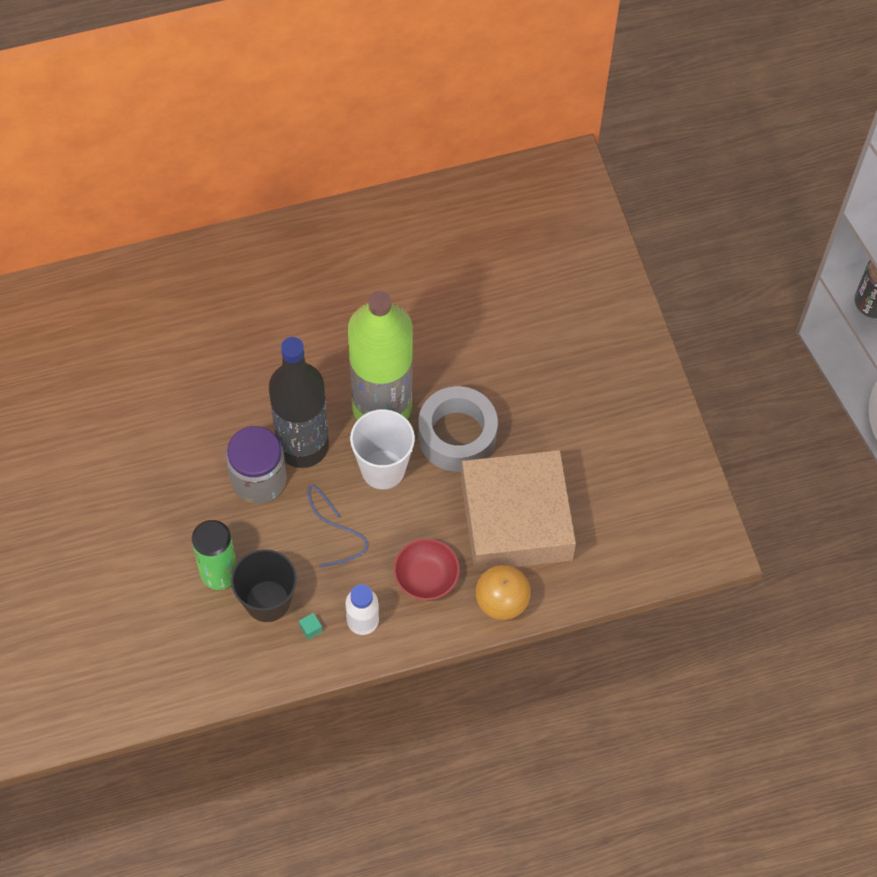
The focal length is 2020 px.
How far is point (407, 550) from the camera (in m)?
2.842
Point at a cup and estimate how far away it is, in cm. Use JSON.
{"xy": [382, 447], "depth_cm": 291.9}
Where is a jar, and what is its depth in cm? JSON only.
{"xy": [256, 465], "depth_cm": 280.6}
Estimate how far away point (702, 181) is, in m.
3.896
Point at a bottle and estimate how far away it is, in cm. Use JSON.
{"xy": [381, 357], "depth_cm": 273.3}
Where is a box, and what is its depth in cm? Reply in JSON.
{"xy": [517, 510], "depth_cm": 282.3}
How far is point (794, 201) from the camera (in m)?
3.881
